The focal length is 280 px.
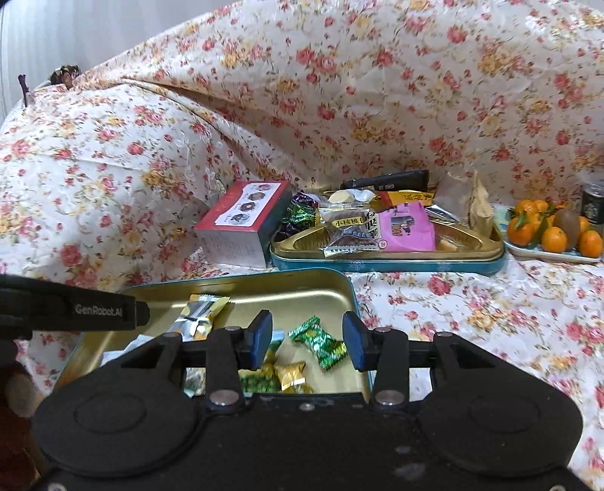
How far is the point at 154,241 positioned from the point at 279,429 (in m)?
0.368

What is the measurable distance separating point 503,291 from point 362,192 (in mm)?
242

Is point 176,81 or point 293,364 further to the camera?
point 176,81

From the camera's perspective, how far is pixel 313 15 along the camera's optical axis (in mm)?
300

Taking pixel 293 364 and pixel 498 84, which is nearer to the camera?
pixel 293 364

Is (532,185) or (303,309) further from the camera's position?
(532,185)

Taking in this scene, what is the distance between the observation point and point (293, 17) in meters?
0.308

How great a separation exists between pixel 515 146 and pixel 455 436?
1.455 feet

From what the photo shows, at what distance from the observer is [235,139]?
0.438 meters

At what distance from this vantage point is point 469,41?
9.88 inches

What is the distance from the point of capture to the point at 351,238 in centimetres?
31.6

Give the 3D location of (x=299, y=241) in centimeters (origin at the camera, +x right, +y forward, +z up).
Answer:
(-1.2, 35.0, 0.8)

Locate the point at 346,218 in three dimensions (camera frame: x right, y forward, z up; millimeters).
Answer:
(45, 338, 36)

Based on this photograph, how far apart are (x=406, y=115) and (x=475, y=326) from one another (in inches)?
11.64

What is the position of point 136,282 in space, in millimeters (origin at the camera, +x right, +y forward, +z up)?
(-239, 334, -47)

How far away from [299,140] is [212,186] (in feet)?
0.550

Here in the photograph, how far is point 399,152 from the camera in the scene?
0.415 meters

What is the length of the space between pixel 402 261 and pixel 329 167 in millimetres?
245

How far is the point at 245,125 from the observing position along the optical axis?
439 mm

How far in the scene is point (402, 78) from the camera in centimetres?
31.9

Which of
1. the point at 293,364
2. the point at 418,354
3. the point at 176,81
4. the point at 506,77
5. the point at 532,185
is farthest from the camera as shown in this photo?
the point at 176,81

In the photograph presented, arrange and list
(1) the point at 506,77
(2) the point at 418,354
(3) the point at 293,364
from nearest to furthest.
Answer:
(2) the point at 418,354 < (3) the point at 293,364 < (1) the point at 506,77

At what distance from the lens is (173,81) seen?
1.261 ft
